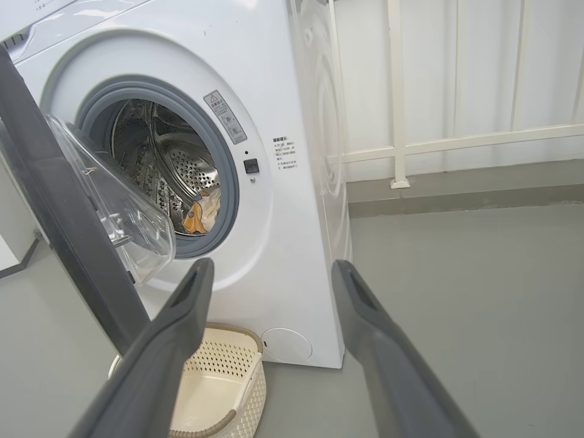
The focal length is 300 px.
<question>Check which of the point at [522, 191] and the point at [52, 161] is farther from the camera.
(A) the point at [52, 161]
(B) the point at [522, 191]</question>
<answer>B</answer>
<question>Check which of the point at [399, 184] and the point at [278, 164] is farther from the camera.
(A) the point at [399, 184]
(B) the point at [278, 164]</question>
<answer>A</answer>
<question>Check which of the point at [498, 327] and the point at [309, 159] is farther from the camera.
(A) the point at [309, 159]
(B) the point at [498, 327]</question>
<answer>B</answer>
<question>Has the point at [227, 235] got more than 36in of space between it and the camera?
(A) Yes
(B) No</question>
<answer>B</answer>
